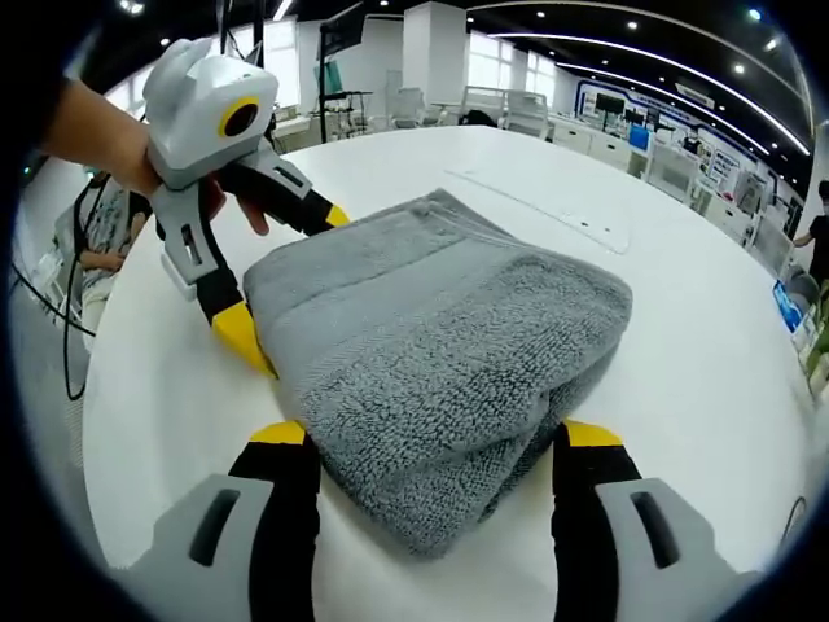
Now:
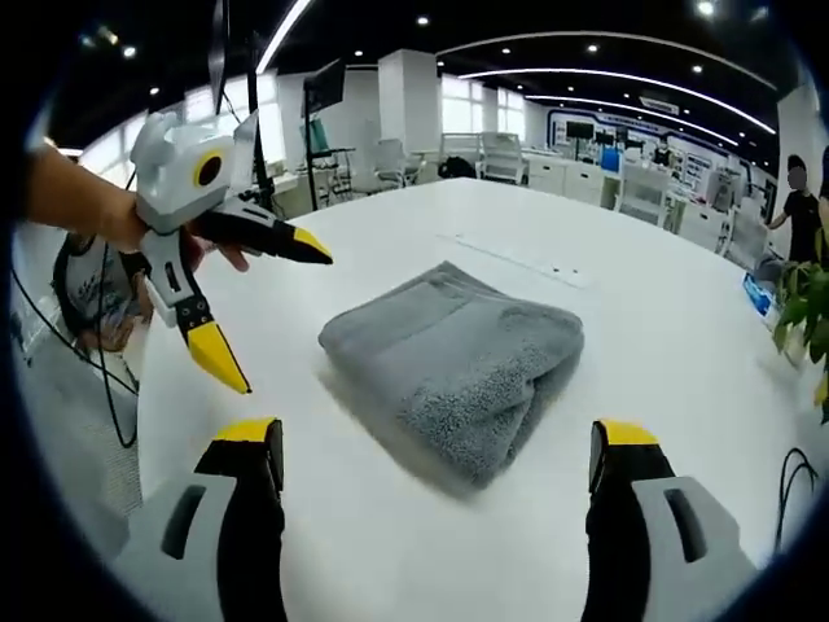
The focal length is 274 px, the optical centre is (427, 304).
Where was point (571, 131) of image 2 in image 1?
[601, 104]
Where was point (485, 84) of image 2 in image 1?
[515, 46]
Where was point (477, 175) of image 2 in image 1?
[498, 128]
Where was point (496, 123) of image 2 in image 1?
[524, 85]
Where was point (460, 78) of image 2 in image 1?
[490, 36]
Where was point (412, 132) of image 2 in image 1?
[435, 84]
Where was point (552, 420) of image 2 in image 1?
hidden
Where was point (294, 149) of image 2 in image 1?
[309, 93]
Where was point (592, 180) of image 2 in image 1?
[619, 153]
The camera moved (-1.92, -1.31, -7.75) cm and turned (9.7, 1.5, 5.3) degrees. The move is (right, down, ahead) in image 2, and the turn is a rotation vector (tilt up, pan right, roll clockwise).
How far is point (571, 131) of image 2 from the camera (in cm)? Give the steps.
In image 1: (601, 104)
Lens distortion: too large to triangulate
Estimated depth: about 407.8 cm
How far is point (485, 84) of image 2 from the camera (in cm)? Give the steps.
In image 1: (515, 46)
Lens distortion: too large to triangulate
Estimated depth: about 467.2 cm
